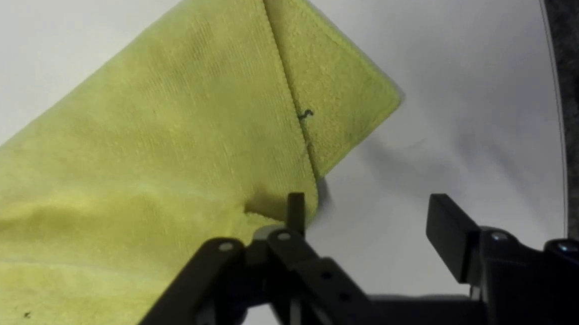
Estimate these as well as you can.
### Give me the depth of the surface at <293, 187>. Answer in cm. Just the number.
22.6

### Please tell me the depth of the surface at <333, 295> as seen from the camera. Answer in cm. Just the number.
8.4

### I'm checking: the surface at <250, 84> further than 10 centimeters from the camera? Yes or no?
yes

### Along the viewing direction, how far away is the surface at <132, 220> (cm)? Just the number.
24.7

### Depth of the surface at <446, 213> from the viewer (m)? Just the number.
0.139

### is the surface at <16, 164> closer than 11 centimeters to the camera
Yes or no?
no

